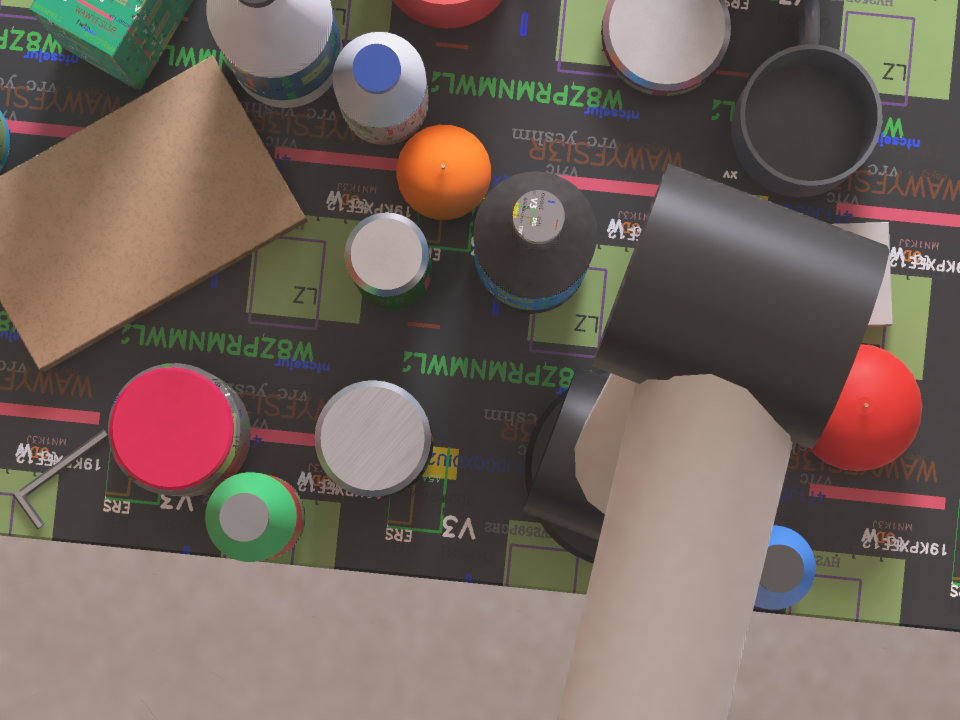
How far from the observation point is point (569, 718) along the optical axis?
1497 millimetres

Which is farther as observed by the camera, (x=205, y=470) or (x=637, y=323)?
(x=205, y=470)

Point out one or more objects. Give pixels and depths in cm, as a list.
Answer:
- can [388,260]: 205.2 cm
- bottle [534,241]: 188.6 cm

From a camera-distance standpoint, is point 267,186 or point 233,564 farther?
point 233,564

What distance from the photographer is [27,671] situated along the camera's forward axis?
3.096 meters

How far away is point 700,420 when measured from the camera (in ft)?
4.796

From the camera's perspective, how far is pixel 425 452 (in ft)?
6.798

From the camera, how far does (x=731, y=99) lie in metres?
2.191

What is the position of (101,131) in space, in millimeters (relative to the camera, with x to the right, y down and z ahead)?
(-251, -151, 2164)

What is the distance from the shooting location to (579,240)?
197.5 centimetres

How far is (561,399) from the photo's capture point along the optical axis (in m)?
2.148

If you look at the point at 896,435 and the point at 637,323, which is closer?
the point at 637,323

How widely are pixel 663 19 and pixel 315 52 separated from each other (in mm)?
265

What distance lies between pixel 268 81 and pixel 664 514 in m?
0.675

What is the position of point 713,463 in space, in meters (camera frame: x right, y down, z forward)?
(0.105, 0.046, 1.464)

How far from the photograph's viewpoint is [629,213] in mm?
2188

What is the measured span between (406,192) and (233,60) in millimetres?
185

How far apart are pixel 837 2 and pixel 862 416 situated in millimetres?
291
